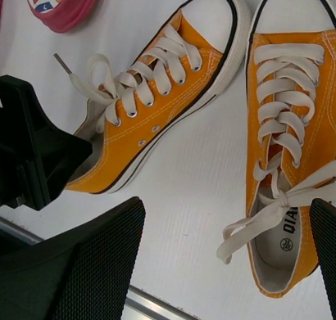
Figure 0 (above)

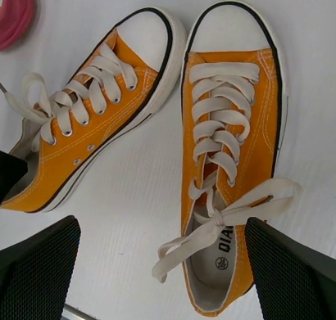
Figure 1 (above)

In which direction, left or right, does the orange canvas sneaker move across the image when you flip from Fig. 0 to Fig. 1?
left

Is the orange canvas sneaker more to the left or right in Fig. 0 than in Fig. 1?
right

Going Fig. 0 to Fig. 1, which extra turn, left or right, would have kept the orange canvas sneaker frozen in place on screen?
left

